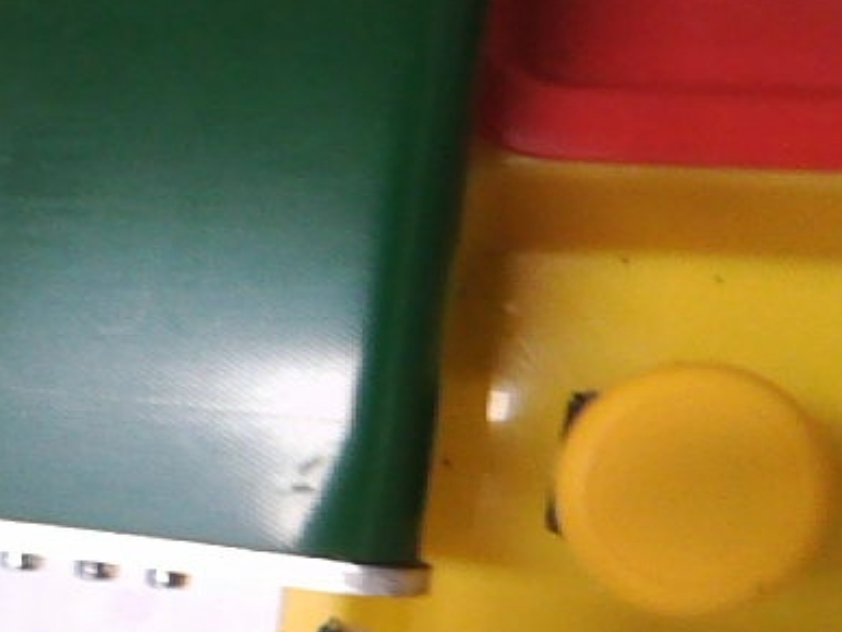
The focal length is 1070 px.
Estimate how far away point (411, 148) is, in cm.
17.3
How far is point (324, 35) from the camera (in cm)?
17.5
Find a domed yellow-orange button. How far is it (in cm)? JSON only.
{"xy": [693, 472], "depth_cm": 15.5}
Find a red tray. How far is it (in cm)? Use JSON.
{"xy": [689, 59], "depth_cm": 22.6}
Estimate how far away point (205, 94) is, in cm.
18.0
